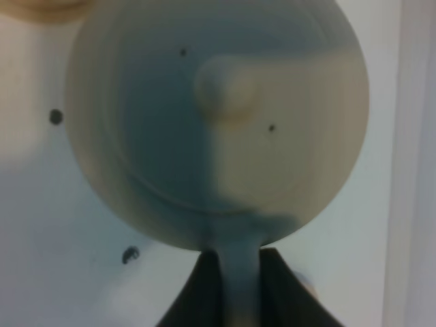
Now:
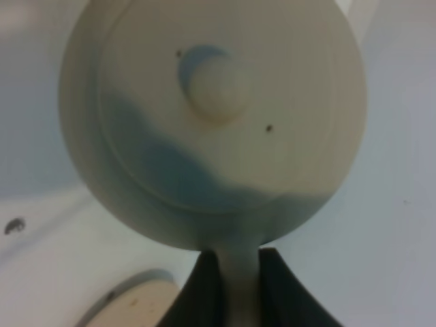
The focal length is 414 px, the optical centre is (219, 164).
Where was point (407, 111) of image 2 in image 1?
out of view
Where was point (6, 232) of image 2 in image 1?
[124, 261]
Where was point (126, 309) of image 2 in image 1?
hidden
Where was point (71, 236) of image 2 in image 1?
[185, 254]
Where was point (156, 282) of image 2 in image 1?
hidden
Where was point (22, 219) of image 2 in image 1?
[135, 247]
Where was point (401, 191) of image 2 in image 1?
out of view
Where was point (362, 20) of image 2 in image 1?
out of view
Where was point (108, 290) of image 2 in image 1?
hidden
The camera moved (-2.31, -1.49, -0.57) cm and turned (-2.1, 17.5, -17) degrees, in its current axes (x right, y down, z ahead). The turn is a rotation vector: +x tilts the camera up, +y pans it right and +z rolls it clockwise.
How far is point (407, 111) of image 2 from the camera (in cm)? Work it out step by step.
Same point in image 1: out of view, so can't triangulate
Estimated depth ≈ 36.1 cm
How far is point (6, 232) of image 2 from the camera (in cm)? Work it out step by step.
Same point in image 1: (124, 261)
Lens distortion: small
With the camera's turn undone = (124, 261) rotated by (2.1, -17.5, 17) degrees = (-48, 201)
Disparity in x = -48 − 6 = -54 px
Pixels from centre = -48 − 219 = -267 px
Depth = (focal length × move right − pixels from centre × move ahead) / disparity = (414 × (-2.31) − (-267) × (-0.57)) / (-54) = (-956.34 − 152.19) / (-54) = -1108.53 / (-54) = 20.5 cm
